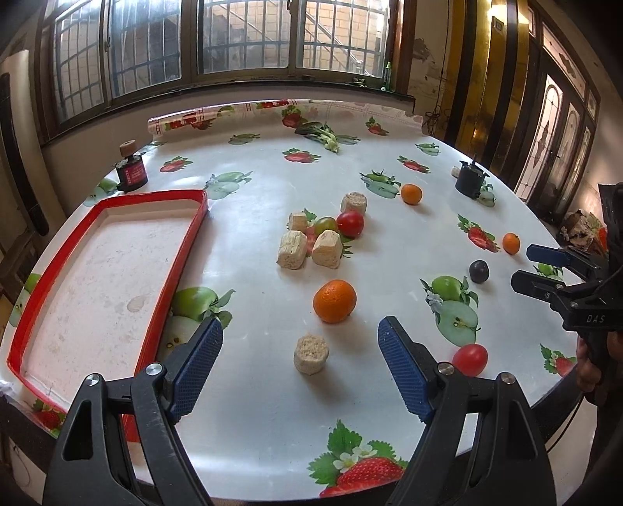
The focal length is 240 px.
Relative to the camera, point <303, 181> sits at a depth of 15.0 inches.
In this photo, of point <396, 89> and point <322, 423>, the one closer to the camera is point <322, 423>.
From point <303, 181> to point <396, 89> it is 51.8 inches.
Seen from the camera, of point <254, 57> and point <360, 244> the further one is point <254, 57>.
The z-distance from the camera to point <376, 89> is 44.2 inches.
